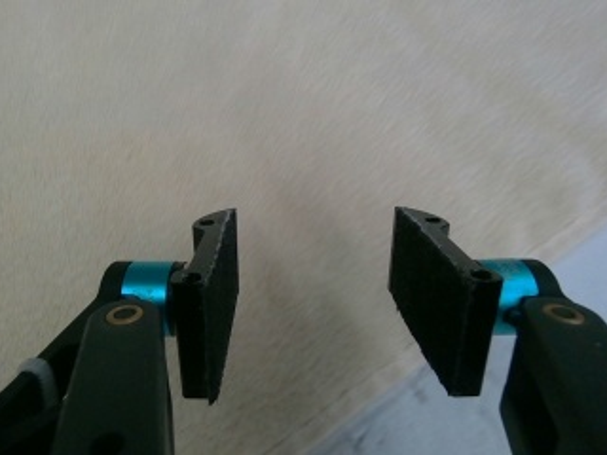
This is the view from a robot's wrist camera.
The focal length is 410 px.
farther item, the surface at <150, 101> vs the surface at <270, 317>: the surface at <150, 101>
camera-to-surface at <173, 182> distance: 134 millimetres
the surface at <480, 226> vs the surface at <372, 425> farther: the surface at <480, 226>
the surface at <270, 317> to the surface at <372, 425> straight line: 41 millimetres
